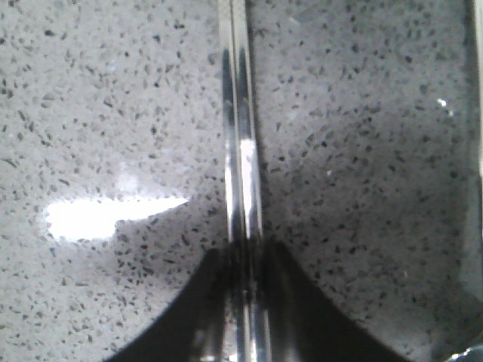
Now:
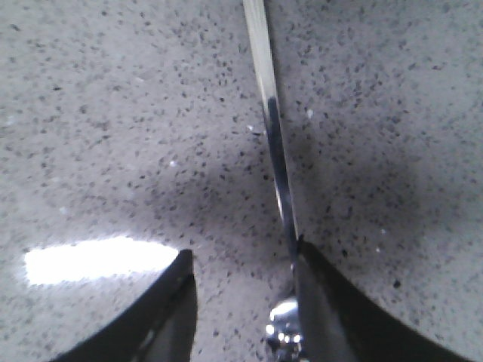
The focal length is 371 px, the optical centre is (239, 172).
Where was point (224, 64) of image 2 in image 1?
[421, 8]
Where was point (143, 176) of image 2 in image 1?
[283, 158]
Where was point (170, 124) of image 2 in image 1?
[330, 89]
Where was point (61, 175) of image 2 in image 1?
[176, 146]
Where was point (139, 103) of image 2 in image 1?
[292, 56]
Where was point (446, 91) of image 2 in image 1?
out of view
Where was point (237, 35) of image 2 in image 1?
out of view
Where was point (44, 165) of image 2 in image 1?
[154, 130]
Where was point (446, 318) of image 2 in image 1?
out of view
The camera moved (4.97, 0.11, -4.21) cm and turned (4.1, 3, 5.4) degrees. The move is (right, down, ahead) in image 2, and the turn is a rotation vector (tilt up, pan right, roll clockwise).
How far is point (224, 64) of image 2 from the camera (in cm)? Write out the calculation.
Same point in image 1: (421, 8)
Lens distortion: small
Corrected for the turn = (421, 8) rotated by (-4.1, -3, -5.4) degrees = (379, 28)
Disparity in x = 379 − 224 = 155 px
Pixels from centre = 379 − 239 = 140 px
Depth = (focal length × move right − pixels from centre × move ahead) / disparity = (371 × 4.97 − 140 × (-4.21)) / 155 = (1843.87 − (-589.4)) / 155 = 2433.27 / 155 = 15.7 cm
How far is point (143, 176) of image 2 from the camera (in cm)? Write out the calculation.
Same point in image 1: (283, 158)
Lens distortion: small
Corrected for the turn = (283, 158) rotated by (-4.1, -3, -5.4) degrees = (263, 181)
Disparity in x = 263 − 143 = 120 px
Pixels from centre = 263 − 239 = 24 px
Depth = (focal length × move right − pixels from centre × move ahead) / disparity = (371 × 4.97 − 24 × (-4.21)) / 120 = (1843.87 − (-101.04)) / 120 = 1944.91 / 120 = 16.2 cm
